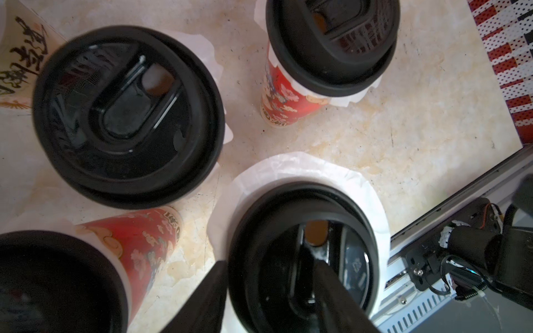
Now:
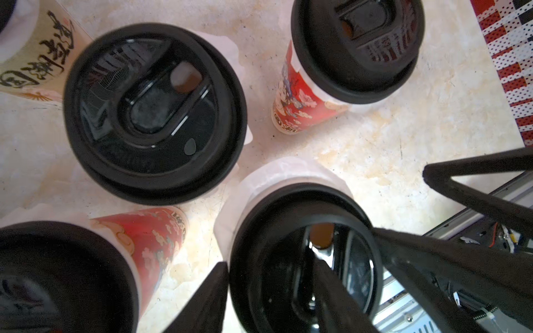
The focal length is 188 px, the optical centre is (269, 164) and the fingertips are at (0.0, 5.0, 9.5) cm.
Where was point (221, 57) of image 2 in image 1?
[194, 57]
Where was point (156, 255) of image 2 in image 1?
[147, 256]
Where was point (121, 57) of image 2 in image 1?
[89, 63]
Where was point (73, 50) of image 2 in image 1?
[47, 56]
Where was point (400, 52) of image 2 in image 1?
[376, 42]
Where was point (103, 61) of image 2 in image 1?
[71, 68]
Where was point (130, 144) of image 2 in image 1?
[104, 151]
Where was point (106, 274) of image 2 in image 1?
[93, 278]
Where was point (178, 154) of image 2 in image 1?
[155, 157]
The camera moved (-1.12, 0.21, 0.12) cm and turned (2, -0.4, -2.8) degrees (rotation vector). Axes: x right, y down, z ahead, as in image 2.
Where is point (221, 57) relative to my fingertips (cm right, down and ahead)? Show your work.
Match in image 1: (194, 57)
Lens distortion: small
Without the rotation = (194, 57) rotated by (-2, 0.4, 2.8) degrees = (202, 62)
Parallax in x = 202 - 221 = -19 px
Pixels from centre = 202 - 269 = -67 px
Depth = (focal length * move right - pixels from centre * move ahead) / parallax = (188 * (-1.12) - (-67) * 0.12) / (-19) = (-210.56 - (-8.04)) / (-19) = -202.52 / (-19) = 10.7 cm
Right of the camera ≈ -2.7 cm
Down from the camera ≈ -5.7 cm
Offset = (right, down, depth) - fingertips = (-2.7, -5.7, 10.7) - (0.0, 5.0, 9.5) = (-2.7, -10.7, 1.2) cm
Between the fingers? no
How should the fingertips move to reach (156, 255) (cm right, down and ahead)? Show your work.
Match in image 1: (147, 256)
Lens distortion: small
Without the rotation = (147, 256) rotated by (-2, 0.4, 2.8) degrees = (142, 258)
Parallax in x = 142 - 156 = -14 px
Pixels from centre = 142 - 269 = -127 px
Depth = (focal length * move right - pixels from centre * move ahead) / parallax = (188 * (-1.12) - (-127) * 0.12) / (-14) = (-210.56 - (-15.24)) / (-14) = -195.32 / (-14) = 14.0 cm
Right of the camera ≈ -8.5 cm
Down from the camera ≈ 6.4 cm
Offset = (right, down, depth) - fingertips = (-8.5, 6.4, 14.0) - (0.0, 5.0, 9.5) = (-8.5, 1.4, 4.5) cm
Between the fingers? no
